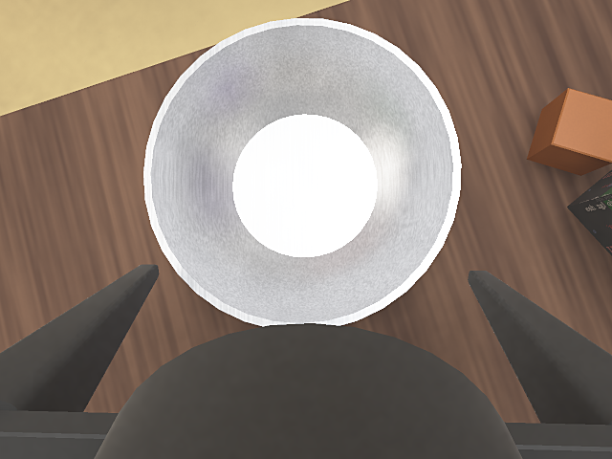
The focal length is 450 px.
How much distance separates the camera from the cube near (574, 133), in centimetres? Round it. Answer in a sentence. -> The camera is separated from the cube near (574, 133) by 18 cm.
The bowl near (302, 173) is how far from the camera, in centimetres? Round it. Answer in a sentence. -> The distance between the lens and the bowl near (302, 173) is 21 cm.
what depth is the spot at (516, 63) at
Use centimetres. Round it. Answer in a sentence. -> In camera coordinates, the spot at (516, 63) has a depth of 21 cm.
What distance separates the spot at (516, 63) from the cube near (574, 133), in centimetres? Round it. Answer in a sentence. -> The spot at (516, 63) and the cube near (574, 133) are 5 cm apart.
How much distance separates the camera from the spot at (396, 87), in centimetres? Round it. Answer in a sentence. -> The z-distance from the camera to the spot at (396, 87) is 19 cm.
Depth check: is the spot at (382, 239) in front of the spot at (8, 103) from the camera's point of view? Reply YES or NO. -> YES.
What's the depth of the spot at (235, 104) in this frame, in centimetres? Round it. Answer in a sentence. -> The spot at (235, 104) lies at roughly 20 cm from the camera.
What's the 3D distance the spot at (458, 109) to the bowl near (302, 173), in centimetres? Round it. Answer in a sentence. -> The Euclidean distance from the spot at (458, 109) to the bowl near (302, 173) measures 8 cm.
